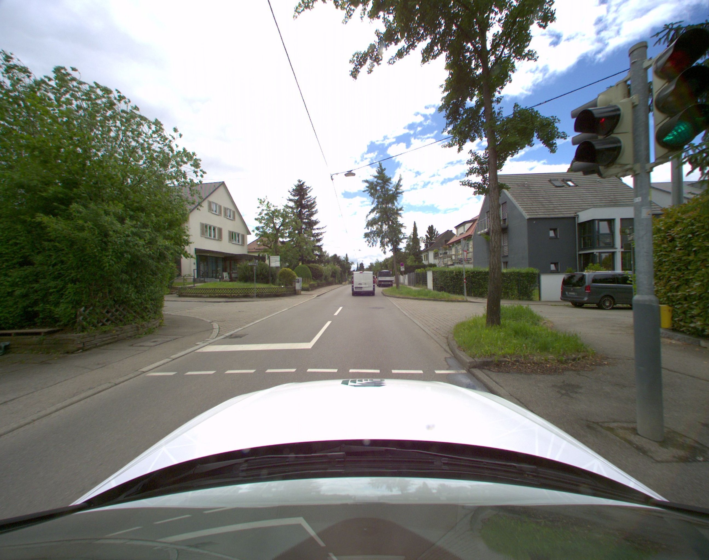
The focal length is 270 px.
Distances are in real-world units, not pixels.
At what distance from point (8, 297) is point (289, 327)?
237 inches

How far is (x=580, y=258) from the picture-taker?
21428 millimetres

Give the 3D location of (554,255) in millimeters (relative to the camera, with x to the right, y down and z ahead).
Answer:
(15801, -1869, 21543)

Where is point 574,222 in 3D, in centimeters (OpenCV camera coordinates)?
(1740, -447, 2152)

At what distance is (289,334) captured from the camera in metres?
7.07

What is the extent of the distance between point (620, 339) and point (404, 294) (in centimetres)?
1285

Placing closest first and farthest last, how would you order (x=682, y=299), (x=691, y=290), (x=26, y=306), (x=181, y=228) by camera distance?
1. (x=691, y=290)
2. (x=682, y=299)
3. (x=26, y=306)
4. (x=181, y=228)

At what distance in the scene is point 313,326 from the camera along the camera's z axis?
27.1ft

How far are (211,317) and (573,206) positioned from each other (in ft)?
90.2

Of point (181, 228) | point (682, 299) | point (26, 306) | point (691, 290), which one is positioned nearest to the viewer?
point (691, 290)

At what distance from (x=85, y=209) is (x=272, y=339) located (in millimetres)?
4844

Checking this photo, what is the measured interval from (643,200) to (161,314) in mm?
10497

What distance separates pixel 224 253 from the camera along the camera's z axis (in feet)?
91.7

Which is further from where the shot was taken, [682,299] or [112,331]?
[112,331]

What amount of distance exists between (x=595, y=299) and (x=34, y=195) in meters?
20.5

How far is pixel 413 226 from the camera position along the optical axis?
57685 millimetres

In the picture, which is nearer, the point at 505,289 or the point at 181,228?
the point at 181,228

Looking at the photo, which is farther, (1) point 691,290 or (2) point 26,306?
(2) point 26,306

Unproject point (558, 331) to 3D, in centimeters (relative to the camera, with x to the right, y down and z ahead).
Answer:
(393, 103, 525)

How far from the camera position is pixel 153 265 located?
721 centimetres

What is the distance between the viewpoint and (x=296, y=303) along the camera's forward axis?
1628cm

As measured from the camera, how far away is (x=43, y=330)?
226 inches

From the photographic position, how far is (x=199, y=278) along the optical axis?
25.4 meters
